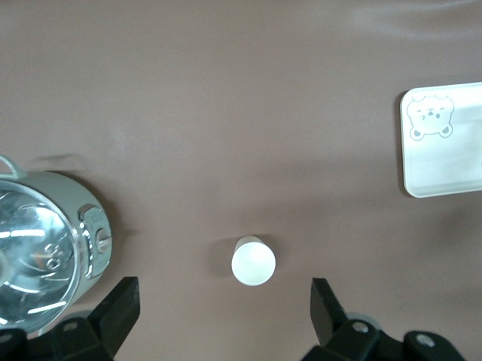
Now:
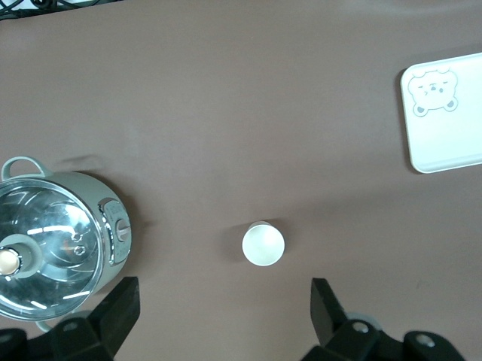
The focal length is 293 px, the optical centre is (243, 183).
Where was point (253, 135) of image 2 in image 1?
[249, 146]
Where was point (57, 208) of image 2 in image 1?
[28, 212]
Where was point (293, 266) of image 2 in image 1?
[280, 284]
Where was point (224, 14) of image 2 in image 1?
[227, 17]
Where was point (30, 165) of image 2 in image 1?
[0, 165]
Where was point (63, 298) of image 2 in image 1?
[29, 312]
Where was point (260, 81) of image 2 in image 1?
[260, 91]
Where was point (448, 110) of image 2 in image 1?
[443, 136]
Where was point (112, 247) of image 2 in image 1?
[90, 258]
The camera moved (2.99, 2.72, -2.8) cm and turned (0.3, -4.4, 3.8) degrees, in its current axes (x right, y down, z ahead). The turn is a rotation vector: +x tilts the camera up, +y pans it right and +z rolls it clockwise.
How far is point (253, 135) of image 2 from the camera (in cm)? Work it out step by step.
In image 1: (249, 146)
Lens distortion: small
Without the rotation = (249, 146) rotated by (-0.3, 4.4, -3.8) degrees = (269, 146)
Parallax in x = 269 - 253 = 16 px
Pixels from centre = 269 - 243 = 26 px
Depth = (focal length · move right - pixels from centre · move ahead) / parallax = (293 · 2.99 - 26 · (-2.8)) / 16 = (876.07 - (-72.8)) / 16 = 948.87 / 16 = 59.3 cm
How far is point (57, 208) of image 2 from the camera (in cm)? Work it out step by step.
In image 1: (28, 212)
Lens distortion: small
Without the rotation = (28, 212) rotated by (-0.3, 4.4, -3.8) degrees = (63, 225)
Parallax in y = 225 - 208 = 17 px
Pixels from centre = 225 - 183 = 42 px
Depth = (focal length · move down - pixels from centre · move ahead) / parallax = (293 · 2.72 - 42 · (-2.8)) / 17 = (796.96 - (-117.6)) / 17 = 914.56 / 17 = 53.8 cm
